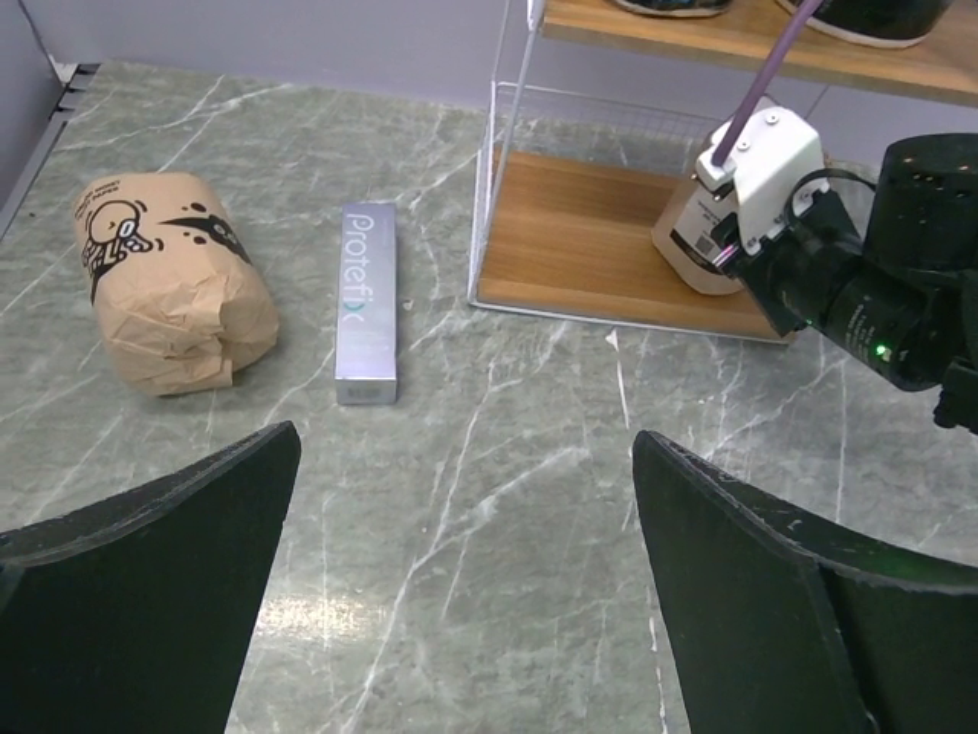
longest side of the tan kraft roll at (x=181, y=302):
146mm
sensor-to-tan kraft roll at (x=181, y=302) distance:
349mm
